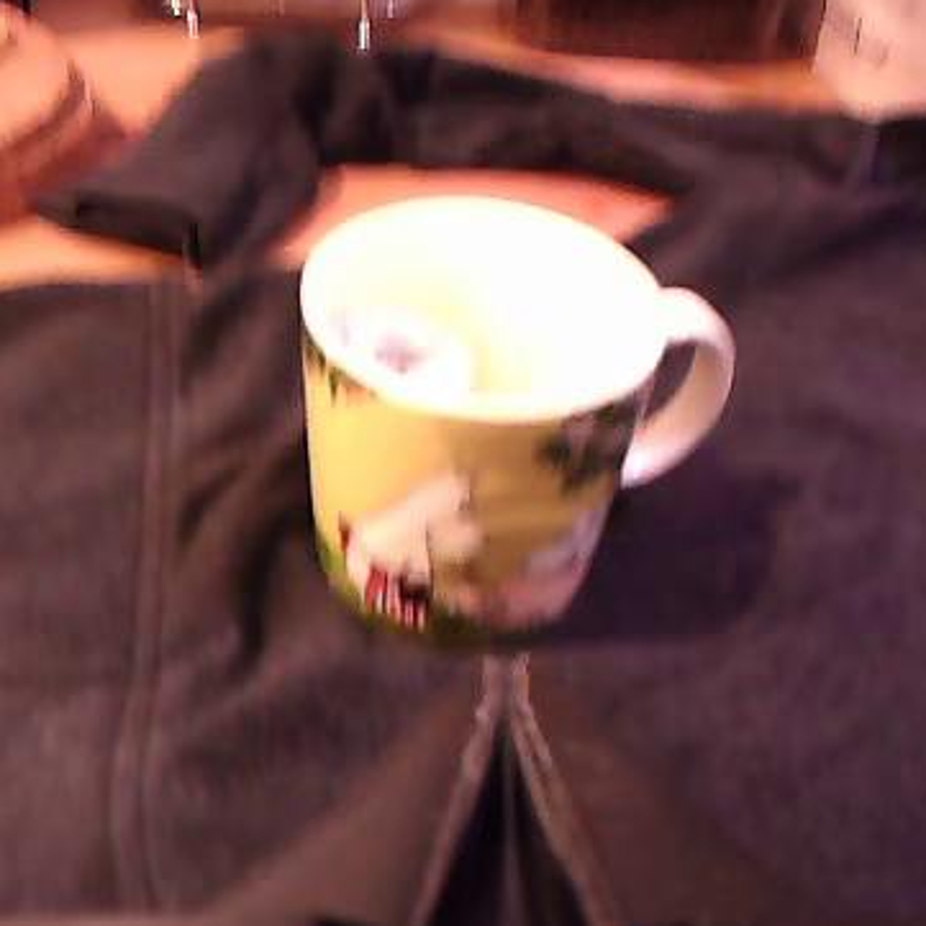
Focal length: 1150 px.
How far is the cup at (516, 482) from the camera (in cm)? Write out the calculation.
Physical span ≈ 10.8 cm
Endpoints: (516, 203), (516, 642)
Span in pixels = 642 - 203 = 439 px
Depth = focal length × physical span / span in pixels = 1150 × 10.8 / 439 = 28.3 cm
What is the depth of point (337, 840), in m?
0.09
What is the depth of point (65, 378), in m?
0.33
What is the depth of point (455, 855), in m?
0.09
